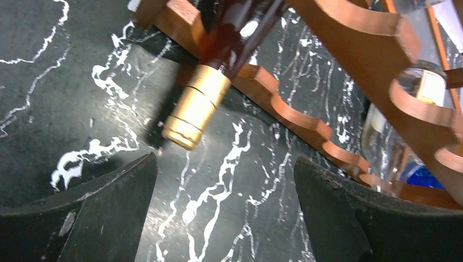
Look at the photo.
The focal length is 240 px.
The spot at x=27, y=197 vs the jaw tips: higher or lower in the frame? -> lower
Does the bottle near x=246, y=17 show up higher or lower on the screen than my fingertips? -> higher
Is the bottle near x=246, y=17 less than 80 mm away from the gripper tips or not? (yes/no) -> no
